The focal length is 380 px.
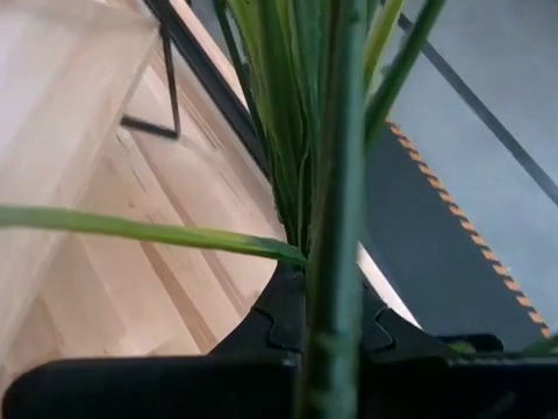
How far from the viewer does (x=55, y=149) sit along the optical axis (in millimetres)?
216

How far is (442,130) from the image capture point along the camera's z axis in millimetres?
1579

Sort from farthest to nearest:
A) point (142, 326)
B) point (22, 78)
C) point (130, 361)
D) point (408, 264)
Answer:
point (408, 264)
point (142, 326)
point (22, 78)
point (130, 361)

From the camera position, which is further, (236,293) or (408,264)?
(408,264)

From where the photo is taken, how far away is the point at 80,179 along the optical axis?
21.2 cm

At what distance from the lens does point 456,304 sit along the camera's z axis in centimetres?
129.9

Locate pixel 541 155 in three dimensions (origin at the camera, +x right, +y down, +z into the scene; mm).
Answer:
(1141, -235, 1627)

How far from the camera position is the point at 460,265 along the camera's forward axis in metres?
1.355

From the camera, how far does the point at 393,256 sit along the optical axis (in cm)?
132.3

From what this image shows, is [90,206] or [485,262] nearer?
[90,206]

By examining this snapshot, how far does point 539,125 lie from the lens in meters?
1.692

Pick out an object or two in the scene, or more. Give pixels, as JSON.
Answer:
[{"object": "green stem", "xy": [331, 210]}]

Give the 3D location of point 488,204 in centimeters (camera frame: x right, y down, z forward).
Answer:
(83.1, -2.1, 148.5)

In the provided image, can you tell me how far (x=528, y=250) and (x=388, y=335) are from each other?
1673mm

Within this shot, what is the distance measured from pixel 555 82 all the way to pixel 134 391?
231.9cm

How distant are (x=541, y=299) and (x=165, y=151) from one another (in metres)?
1.514

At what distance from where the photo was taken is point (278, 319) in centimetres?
6.9

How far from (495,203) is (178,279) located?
58.99 inches
